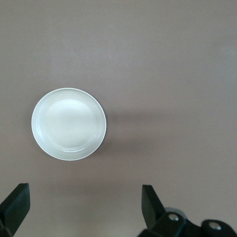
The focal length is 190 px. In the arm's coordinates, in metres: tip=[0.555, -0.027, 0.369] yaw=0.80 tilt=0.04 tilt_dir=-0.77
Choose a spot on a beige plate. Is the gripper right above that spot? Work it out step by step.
Beige plate: pixel (68, 124)
Spot straight below the gripper: (94, 119)
Error right in the image: about -0.072 m
Error up in the image: about -0.011 m
Image right, in the arm's axes = (cos(yaw), sin(yaw)) = (cos(0.80), sin(0.80)) = (0.697, 0.717)
Image up, in the arm's axes = (-sin(yaw), cos(yaw)) = (-0.717, 0.697)
Move = error right * image right + error up * image up = -0.072 * (0.697, 0.717) + (-0.011) * (-0.717, 0.697) = (-0.042, -0.059) m
Goal = tip + move = (0.555, -0.027) + (-0.042, -0.059) = (0.513, -0.086) m
Distance to move = sqrt((-0.042)^2 + (-0.059)^2) = 0.072 m
Lined up (within 0.02 m)? 0.072 >= 0.02, so no
